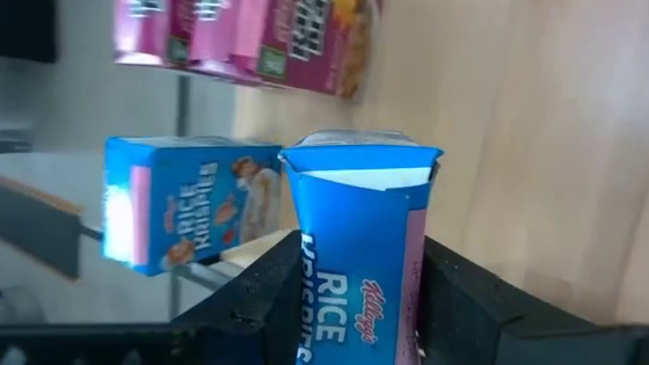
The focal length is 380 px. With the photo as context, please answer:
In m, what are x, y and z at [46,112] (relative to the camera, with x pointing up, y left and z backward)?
(0.421, 1.682, -2.236)

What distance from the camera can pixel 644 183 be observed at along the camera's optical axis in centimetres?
31.3

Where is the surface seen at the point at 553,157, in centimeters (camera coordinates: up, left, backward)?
(2.3, -20.9, -34.2)

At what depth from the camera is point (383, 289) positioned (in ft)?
0.280

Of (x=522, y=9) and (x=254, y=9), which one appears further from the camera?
(x=522, y=9)

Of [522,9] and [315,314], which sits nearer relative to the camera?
[315,314]

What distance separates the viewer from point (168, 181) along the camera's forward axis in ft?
0.666

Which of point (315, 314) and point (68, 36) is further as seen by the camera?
point (68, 36)

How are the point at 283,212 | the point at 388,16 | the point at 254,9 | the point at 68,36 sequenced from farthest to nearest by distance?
the point at 68,36 > the point at 283,212 > the point at 388,16 > the point at 254,9

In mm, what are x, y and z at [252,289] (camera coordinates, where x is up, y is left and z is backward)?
(-20, 13, -69)

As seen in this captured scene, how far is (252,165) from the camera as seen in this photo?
10.43 inches

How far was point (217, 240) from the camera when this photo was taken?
0.248 meters

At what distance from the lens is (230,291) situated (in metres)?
0.068

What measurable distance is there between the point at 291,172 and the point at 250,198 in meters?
0.187

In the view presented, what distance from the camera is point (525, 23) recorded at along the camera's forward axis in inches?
13.41

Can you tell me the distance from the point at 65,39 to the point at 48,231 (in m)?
1.201

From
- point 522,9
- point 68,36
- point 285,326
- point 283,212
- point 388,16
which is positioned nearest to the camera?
point 285,326

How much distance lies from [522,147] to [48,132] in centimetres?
268.1

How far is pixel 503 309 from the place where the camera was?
6.2 centimetres

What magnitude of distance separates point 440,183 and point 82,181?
94.17 inches

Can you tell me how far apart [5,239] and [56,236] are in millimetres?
688

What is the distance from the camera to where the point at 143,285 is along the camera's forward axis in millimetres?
1986

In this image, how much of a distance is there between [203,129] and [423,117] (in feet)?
5.091
